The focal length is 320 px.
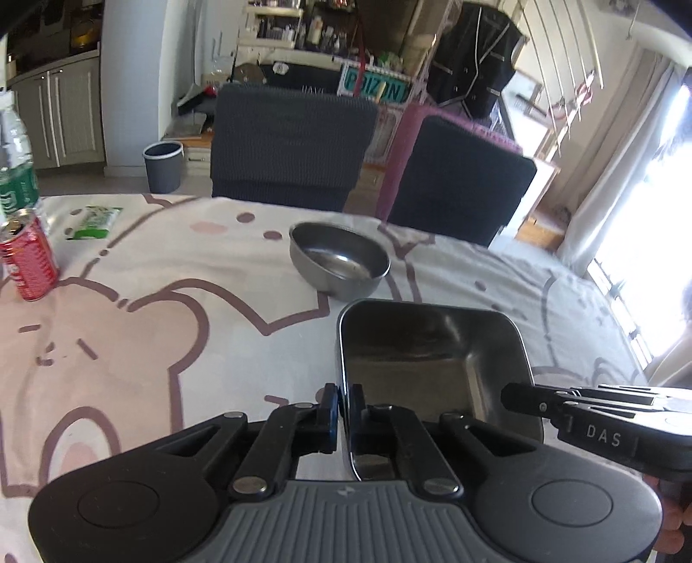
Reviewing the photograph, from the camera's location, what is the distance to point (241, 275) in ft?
1.106

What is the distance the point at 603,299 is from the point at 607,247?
2384mm

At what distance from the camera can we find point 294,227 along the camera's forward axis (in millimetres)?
340

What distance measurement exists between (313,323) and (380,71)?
1.631 m

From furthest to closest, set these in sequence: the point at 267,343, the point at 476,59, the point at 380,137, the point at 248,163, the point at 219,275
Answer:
1. the point at 380,137
2. the point at 476,59
3. the point at 248,163
4. the point at 219,275
5. the point at 267,343

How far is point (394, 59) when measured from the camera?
4.443 ft

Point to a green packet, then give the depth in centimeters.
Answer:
(93, 223), 32.2 centimeters

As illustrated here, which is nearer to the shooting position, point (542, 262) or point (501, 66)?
point (501, 66)

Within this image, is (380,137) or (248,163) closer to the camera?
(248,163)

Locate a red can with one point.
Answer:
(28, 256)

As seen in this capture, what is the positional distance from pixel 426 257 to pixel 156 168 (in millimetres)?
1668

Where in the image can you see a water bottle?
(15, 178)

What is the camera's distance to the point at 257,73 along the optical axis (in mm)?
1337

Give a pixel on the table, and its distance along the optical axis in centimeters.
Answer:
(143, 303), 28.1 centimeters

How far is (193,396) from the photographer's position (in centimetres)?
24.2

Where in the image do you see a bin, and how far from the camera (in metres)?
(163, 167), 1.420 metres

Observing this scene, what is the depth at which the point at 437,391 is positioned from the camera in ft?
0.666

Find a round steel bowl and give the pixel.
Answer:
(340, 264)

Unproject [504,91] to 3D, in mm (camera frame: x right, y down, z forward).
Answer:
(903, -1283, 1340)

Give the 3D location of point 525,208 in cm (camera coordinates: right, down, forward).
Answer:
(134.9, -81.0, 205.7)

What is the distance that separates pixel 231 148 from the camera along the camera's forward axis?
65.0cm

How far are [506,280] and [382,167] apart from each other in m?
1.524

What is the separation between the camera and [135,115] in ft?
4.269
